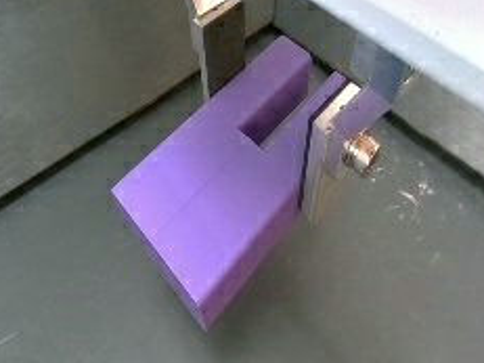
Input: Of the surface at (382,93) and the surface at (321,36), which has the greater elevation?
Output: The surface at (382,93).
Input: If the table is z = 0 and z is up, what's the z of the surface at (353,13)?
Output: 13.6 centimeters.
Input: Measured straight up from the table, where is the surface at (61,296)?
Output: 0.0 centimeters.
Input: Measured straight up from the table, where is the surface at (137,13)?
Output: 4.4 centimeters.
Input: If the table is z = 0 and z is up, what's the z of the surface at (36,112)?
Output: 2.8 centimeters.
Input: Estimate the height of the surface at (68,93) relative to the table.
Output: 2.9 centimeters.
